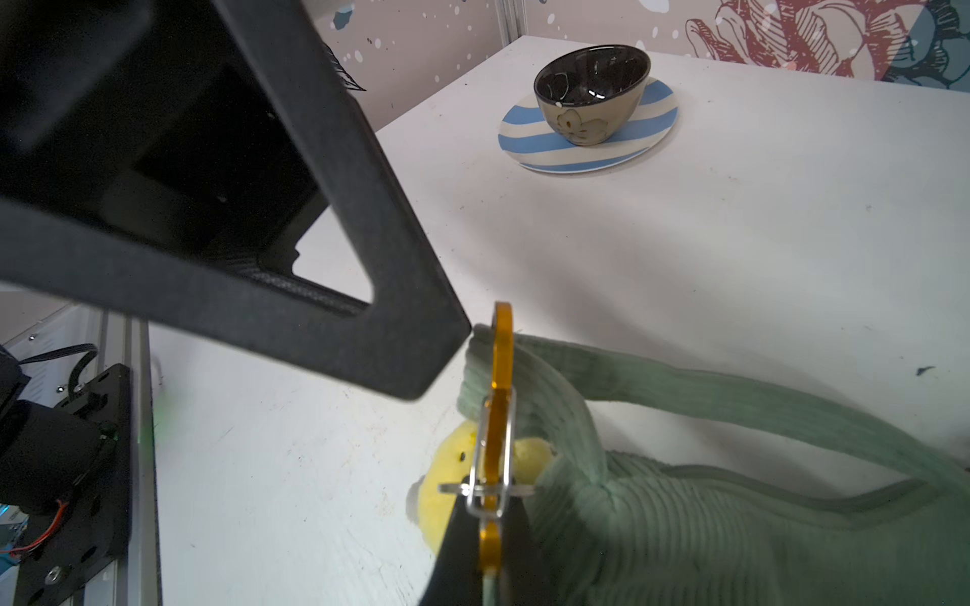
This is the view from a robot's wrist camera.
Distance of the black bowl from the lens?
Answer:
37.7 cm
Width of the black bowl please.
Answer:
10.7 cm
